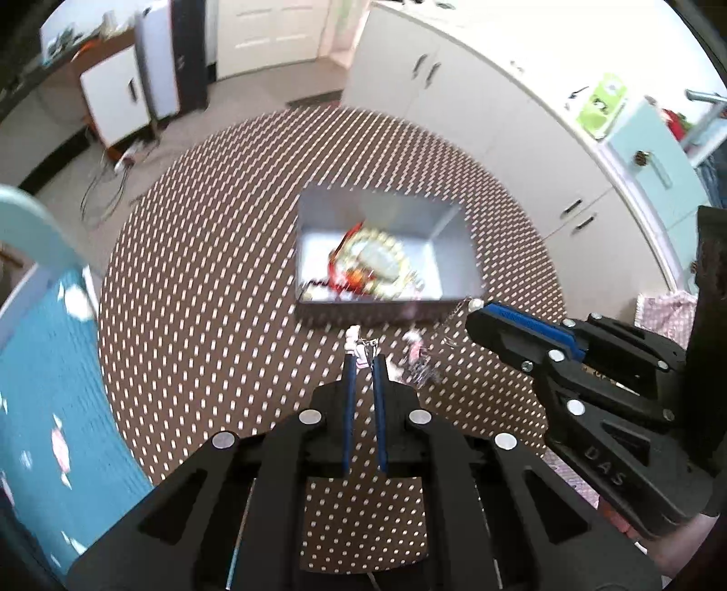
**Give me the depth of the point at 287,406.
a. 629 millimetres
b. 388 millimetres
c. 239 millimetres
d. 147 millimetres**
c. 239 millimetres

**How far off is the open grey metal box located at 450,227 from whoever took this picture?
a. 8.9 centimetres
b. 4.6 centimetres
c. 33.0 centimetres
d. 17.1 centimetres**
c. 33.0 centimetres

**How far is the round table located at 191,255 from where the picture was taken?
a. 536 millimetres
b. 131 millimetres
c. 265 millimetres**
c. 265 millimetres

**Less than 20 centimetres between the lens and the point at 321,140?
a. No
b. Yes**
a. No

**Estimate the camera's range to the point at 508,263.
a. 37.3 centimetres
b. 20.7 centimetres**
a. 37.3 centimetres

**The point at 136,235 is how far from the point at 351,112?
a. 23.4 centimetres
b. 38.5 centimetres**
b. 38.5 centimetres

